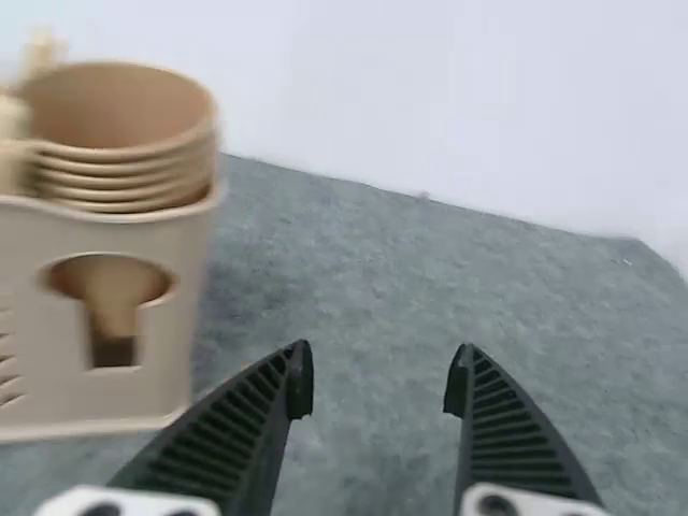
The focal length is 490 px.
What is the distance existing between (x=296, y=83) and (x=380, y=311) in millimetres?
252

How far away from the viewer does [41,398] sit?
0.805 feet

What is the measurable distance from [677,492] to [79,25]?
60.8cm

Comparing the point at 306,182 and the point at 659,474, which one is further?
the point at 306,182

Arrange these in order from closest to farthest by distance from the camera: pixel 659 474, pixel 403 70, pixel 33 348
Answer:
pixel 33 348 → pixel 659 474 → pixel 403 70

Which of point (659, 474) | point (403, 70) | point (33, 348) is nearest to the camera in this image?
point (33, 348)

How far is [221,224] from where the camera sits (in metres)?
0.410

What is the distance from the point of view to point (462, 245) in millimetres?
464

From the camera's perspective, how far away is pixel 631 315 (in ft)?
1.461

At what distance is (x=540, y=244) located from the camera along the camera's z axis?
0.495 m

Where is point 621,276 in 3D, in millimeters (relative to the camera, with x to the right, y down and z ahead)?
(280, 21, 486)

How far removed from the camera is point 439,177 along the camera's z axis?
0.550 metres

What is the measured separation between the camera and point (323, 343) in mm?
343

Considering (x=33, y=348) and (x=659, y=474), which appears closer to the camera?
(x=33, y=348)

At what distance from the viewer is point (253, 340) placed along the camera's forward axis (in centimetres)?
33.2

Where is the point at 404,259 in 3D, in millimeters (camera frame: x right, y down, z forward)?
(57, 3, 429)

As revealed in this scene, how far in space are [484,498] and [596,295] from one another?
440mm

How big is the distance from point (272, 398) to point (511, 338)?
326mm

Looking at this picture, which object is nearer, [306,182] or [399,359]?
[399,359]

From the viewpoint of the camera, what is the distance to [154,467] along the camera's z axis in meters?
0.082

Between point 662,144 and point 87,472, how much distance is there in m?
0.588

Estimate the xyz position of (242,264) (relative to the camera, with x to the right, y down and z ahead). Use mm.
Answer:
(-76, 7, 380)

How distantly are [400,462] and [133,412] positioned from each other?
15.7cm
